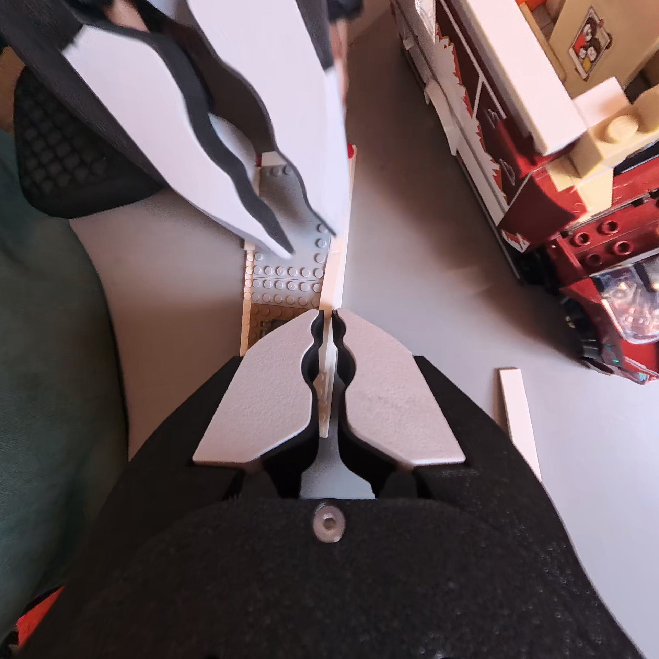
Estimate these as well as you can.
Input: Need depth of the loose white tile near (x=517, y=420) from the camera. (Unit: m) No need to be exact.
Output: Looks like 0.12 meters.
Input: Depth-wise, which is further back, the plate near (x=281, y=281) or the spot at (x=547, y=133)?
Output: It's the plate near (x=281, y=281).
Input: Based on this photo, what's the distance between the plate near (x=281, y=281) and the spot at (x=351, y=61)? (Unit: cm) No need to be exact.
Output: ~12 centimeters
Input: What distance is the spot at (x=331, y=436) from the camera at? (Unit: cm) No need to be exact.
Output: The camera is 16 centimeters from the spot at (x=331, y=436).
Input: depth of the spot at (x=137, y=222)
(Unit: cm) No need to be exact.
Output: That's 21 centimeters.
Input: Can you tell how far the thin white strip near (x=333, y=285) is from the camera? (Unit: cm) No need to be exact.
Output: About 15 centimeters from the camera.
